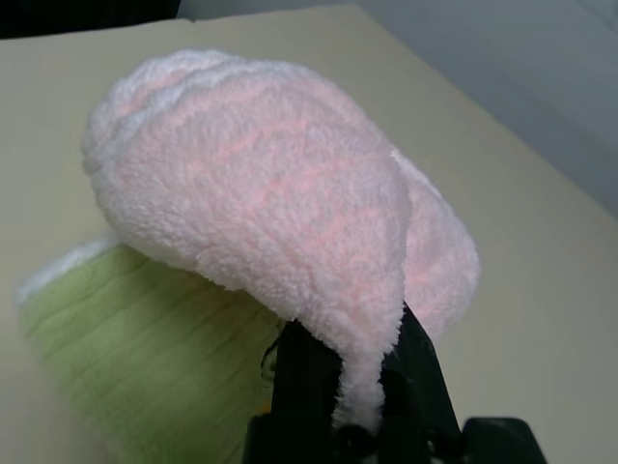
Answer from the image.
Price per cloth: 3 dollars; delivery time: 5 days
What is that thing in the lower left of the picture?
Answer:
It is a green cloth with a pale edge.
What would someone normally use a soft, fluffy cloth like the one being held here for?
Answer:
It is normally used for wiping or drying things.
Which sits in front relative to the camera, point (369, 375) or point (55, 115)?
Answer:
point (369, 375)
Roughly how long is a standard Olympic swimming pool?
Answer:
An Olympic swimming pool is 50 metres long.
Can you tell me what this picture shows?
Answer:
A black gripper is holding a fluffy pink cloth above a pale surface, with a green cloth lying beneath it.
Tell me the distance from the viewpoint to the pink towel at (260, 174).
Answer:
about 88mm
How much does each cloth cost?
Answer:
Each cloth costs 3 dollars.
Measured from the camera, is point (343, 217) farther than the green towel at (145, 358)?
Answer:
no
